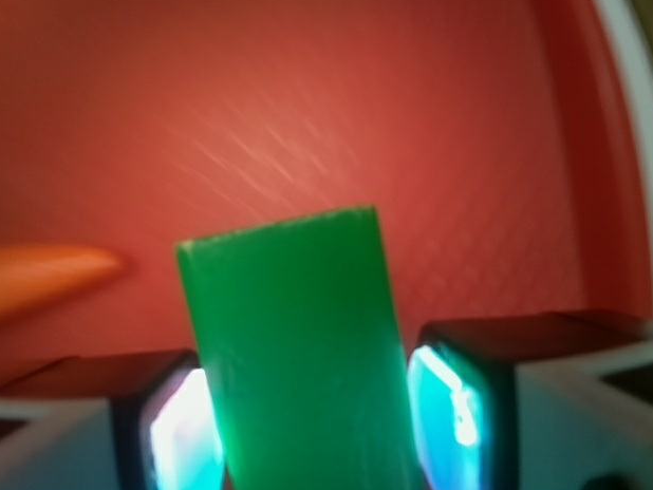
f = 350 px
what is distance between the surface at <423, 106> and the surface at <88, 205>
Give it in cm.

12.8

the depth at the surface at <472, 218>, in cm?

12.8

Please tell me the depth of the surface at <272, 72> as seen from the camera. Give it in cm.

12.4

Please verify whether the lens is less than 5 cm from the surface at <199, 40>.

No

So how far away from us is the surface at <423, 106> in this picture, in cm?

12.6

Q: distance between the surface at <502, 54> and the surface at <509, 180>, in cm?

4.7

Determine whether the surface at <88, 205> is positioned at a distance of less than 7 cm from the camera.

No

